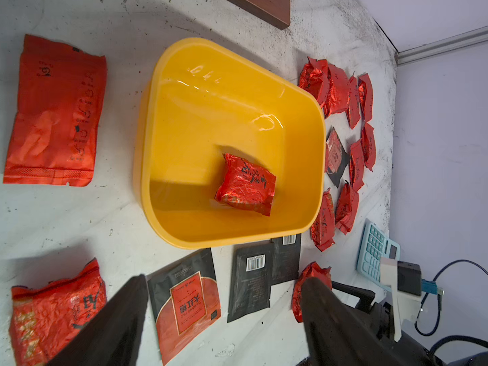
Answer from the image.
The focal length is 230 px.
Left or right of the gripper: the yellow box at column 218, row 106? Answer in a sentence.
Measured against the claw, the yellow box at column 218, row 106 lies left.

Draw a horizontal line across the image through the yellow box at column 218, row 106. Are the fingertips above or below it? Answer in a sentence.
The fingertips appear below the yellow box at column 218, row 106 in the image.

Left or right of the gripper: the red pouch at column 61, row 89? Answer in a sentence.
Measured against the claw, the red pouch at column 61, row 89 lies left.

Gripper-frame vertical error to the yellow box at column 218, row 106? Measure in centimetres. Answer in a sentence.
For the arm to point straight at the yellow box at column 218, row 106, its up/down shift in the gripper's own frame is 2.0 cm up.

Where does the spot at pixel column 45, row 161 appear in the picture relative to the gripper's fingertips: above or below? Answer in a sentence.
In the picture, the spot at pixel column 45, row 161 is above the gripper's fingertips.

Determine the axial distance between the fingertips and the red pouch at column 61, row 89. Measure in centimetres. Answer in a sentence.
To be level with the red pouch at column 61, row 89, the gripper must still advance 11.2 cm.

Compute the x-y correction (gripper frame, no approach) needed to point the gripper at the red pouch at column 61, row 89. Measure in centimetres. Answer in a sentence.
To line the gripper up with the red pouch at column 61, row 89 in its own frame, it should move 12.4 cm left and 5.7 cm up.

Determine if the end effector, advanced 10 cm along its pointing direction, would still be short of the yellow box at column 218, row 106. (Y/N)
Y

